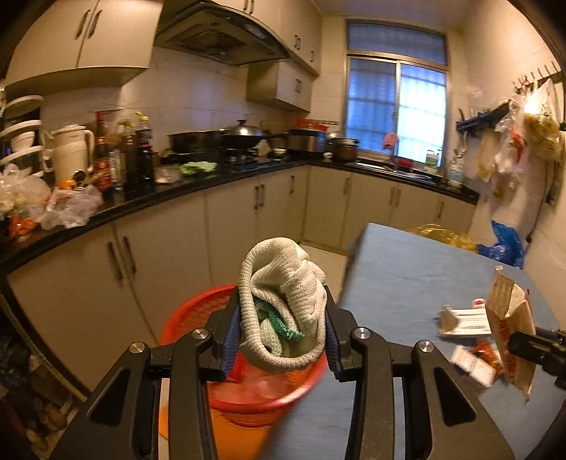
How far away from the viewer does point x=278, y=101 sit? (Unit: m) 1.58 metres.
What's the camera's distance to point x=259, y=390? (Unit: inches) 13 inches.
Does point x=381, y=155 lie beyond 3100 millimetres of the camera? No.
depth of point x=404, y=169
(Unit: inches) 69 inches.
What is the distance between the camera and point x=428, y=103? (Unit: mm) 1547 millimetres.
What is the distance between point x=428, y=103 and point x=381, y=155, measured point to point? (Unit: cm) 84 centimetres.
